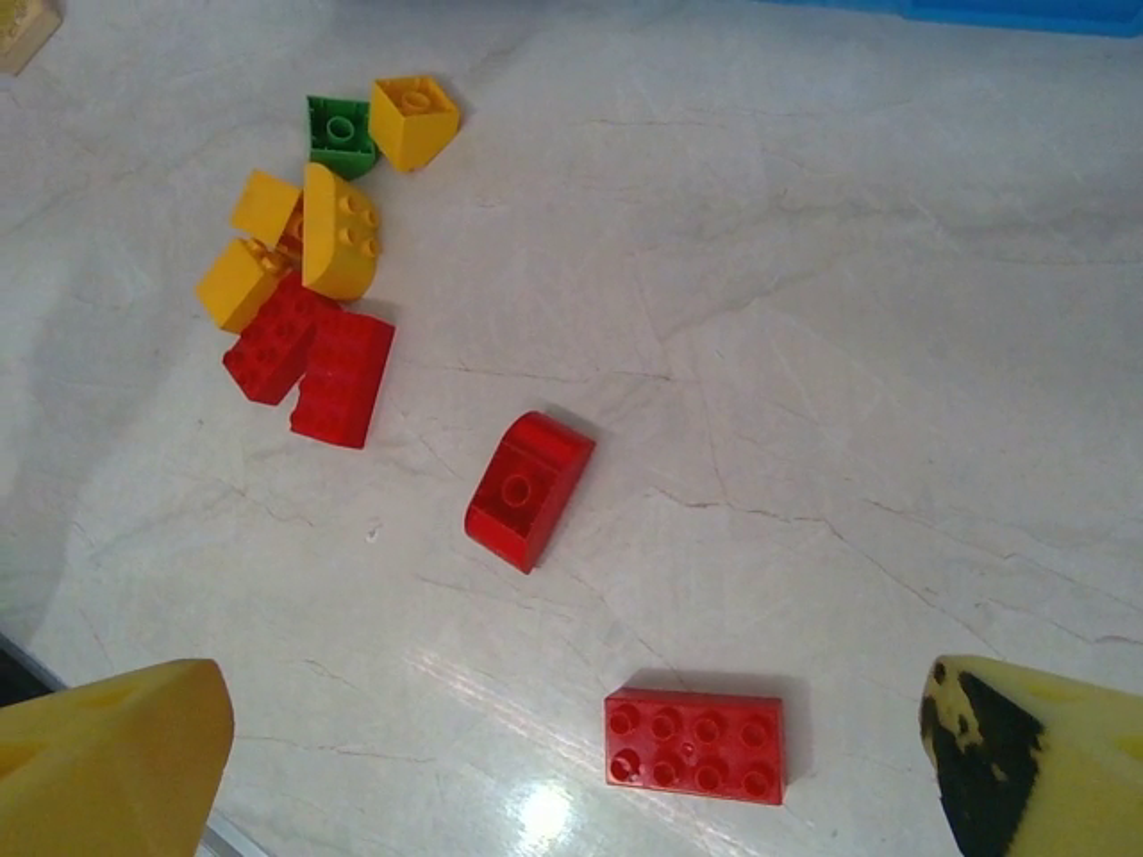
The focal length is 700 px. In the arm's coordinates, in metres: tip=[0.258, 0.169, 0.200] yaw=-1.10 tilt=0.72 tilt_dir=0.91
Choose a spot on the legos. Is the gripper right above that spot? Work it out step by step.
Legos: at (693, 745)
Going straight down, the gripper lands at: (749, 605)
Gap right in the image ≈ -0.020 m
Gap up in the image ≈ -0.048 m
Image right, in the arm's axes = (cos(yaw), sin(yaw)) = (cos(-1.10), sin(-1.10)) = (0.454, -0.891)
Image up, in the arm's axes = (-sin(yaw), cos(yaw)) = (0.891, 0.454)
Move = gap right × image right + gap up × image up = -0.020 × (0.454, -0.891) + (-0.048) × (0.891, 0.454) = (-0.052, -0.004) m
Target = tip + move = (0.258, 0.169) + (-0.052, -0.004) = (0.206, 0.165) m
Length of the move = √((-0.052)² + (-0.004)²) = 0.052 m
Lined up (within 0.02 m)? 0.052 ≥ 0.02, so no
